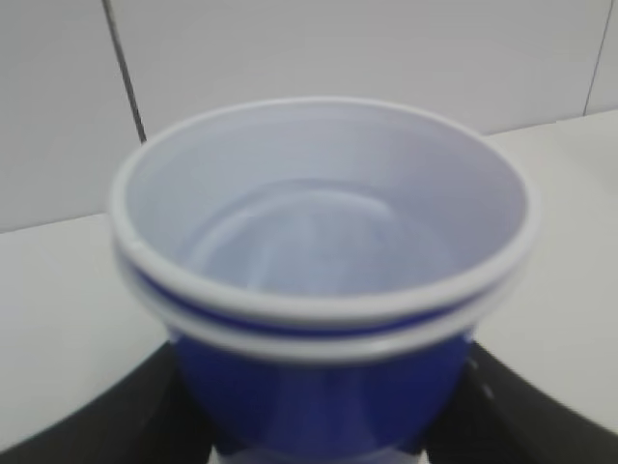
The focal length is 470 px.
- nearest pick (pixel (x=585, y=117), pixel (x=259, y=28)): pixel (x=259, y=28)
- pixel (x=185, y=108) depth estimate (inches): 13.6
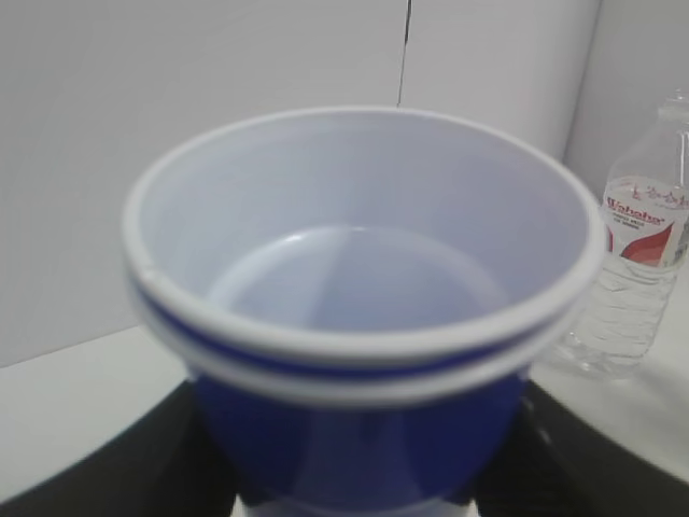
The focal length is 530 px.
- nearest pick (pixel (x=94, y=485), pixel (x=631, y=100)): pixel (x=94, y=485)
- the bottle at (x=635, y=270) depth estimate (inches): 14.7
